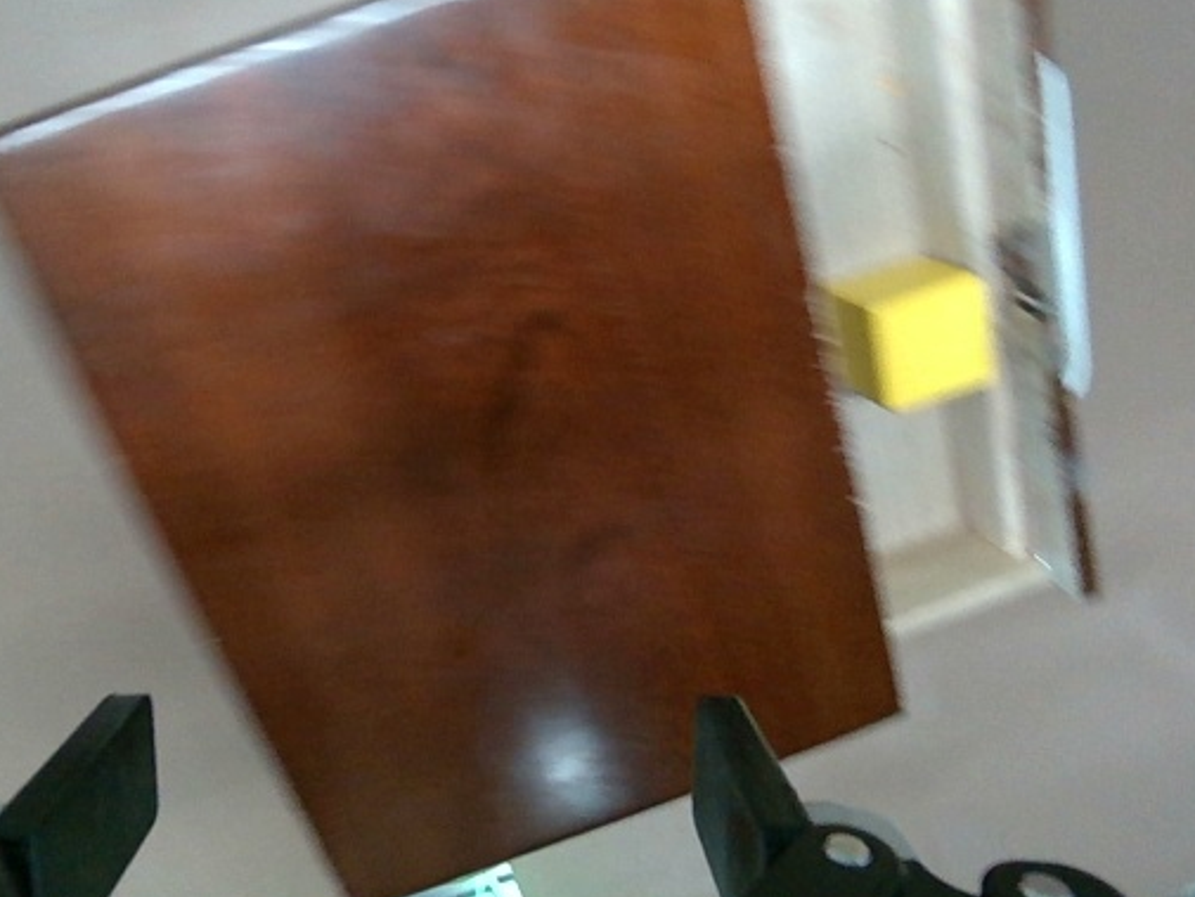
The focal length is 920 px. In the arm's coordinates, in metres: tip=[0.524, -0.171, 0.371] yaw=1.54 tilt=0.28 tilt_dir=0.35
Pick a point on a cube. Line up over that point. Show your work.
Cube: at (914, 315)
Where the gripper would land: (402, 390)
Error right in the picture ≈ 0.223 m
Error up in the picture ≈ 0.000 m
Picture right, in the arm's axes = (cos(yaw), sin(yaw)) = (cos(1.54), sin(1.54)) = (0.031, 1.000)
Picture up, in the arm's axes = (-sin(yaw), cos(yaw)) = (-1.000, 0.031)
Move = error right × picture right + error up × picture up = 0.223 × (0.031, 1.000) + 0.000 × (-1.000, 0.031) = (0.007, 0.223) m
New position = tip + move = (0.524, -0.171) + (0.007, 0.223) = (0.531, 0.052) m
Length of the move = √(0.007² + 0.223²) = 0.223 m
Lined up already (within 0.02 m)? 0.223 ≥ 0.02, so no
